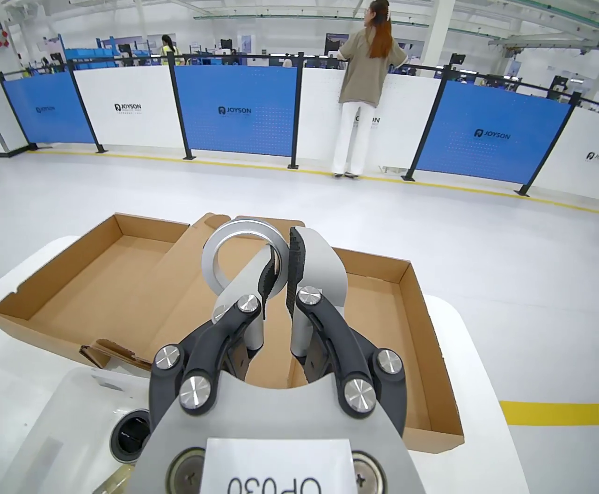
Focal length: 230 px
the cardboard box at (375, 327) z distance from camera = 0.425 m
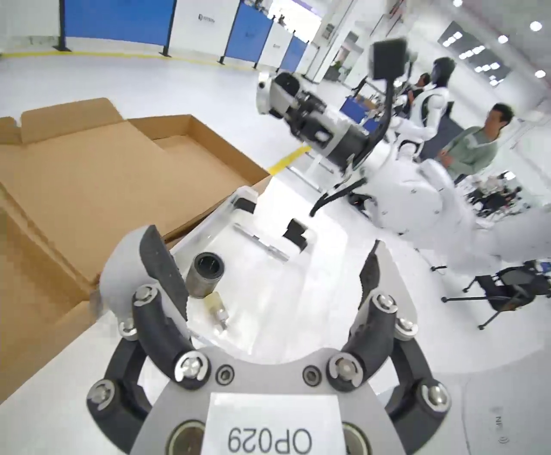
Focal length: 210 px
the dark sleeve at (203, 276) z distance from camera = 0.303 m
